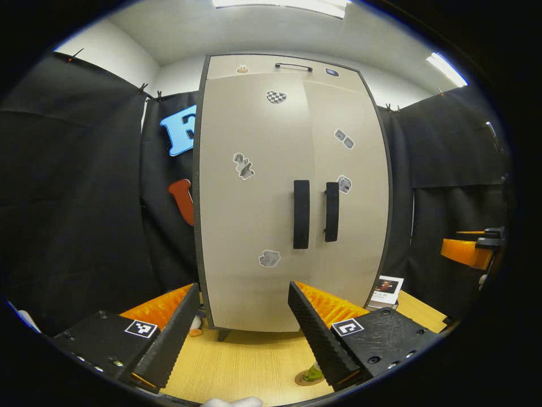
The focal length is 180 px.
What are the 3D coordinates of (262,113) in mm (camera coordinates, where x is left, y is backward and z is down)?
(12, -361, -225)

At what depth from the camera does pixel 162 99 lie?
803 millimetres

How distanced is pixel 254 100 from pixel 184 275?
1.15 meters

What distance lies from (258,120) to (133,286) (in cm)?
103.8

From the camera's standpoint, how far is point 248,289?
385 mm

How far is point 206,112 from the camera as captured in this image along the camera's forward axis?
0.36 m

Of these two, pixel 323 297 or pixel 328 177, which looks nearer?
pixel 323 297

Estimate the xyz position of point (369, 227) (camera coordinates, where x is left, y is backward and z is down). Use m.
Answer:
(-0.253, -0.413, 0.067)

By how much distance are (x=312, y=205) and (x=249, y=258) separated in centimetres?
18.5

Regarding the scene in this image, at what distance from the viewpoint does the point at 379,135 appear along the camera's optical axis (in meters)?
0.40

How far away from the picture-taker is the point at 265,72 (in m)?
0.36

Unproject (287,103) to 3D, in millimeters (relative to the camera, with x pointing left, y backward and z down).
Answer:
(-44, -360, -260)

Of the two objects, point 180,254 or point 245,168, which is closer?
point 245,168

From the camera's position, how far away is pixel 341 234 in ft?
1.32

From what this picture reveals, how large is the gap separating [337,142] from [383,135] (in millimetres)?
167

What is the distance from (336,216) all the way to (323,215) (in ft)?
0.10

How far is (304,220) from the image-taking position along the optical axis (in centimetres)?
35.8

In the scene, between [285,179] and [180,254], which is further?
[180,254]

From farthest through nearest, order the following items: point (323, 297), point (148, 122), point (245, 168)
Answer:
point (148, 122) → point (245, 168) → point (323, 297)

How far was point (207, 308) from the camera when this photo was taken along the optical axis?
0.40 metres

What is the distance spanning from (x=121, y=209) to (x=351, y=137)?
3.178 feet

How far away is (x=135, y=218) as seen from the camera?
76.5cm

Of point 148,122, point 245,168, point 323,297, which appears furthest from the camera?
point 148,122
